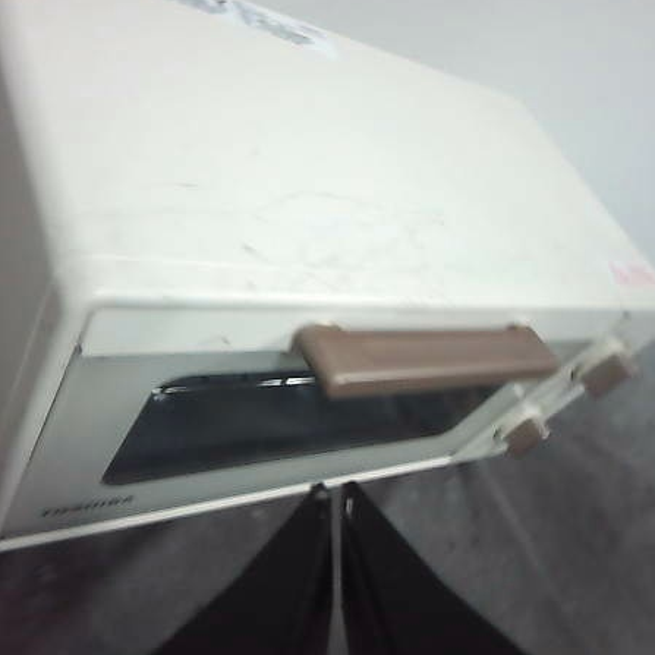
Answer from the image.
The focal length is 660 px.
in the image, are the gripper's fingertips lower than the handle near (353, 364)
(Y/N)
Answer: Y
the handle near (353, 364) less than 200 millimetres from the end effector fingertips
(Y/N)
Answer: Y
